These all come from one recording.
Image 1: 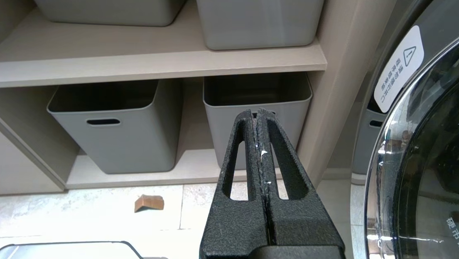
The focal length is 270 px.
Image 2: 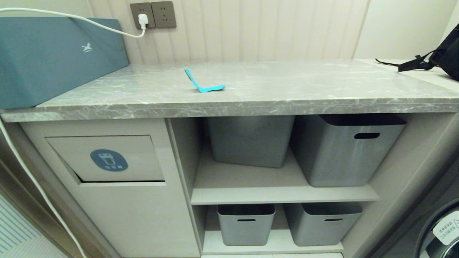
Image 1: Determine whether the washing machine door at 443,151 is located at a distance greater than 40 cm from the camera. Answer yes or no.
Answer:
No.
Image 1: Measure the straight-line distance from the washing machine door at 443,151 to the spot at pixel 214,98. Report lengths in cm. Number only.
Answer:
62
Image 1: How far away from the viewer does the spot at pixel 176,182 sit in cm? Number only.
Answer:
86
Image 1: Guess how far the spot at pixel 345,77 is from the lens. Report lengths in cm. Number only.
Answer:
47
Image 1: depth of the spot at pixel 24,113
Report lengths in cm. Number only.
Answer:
67
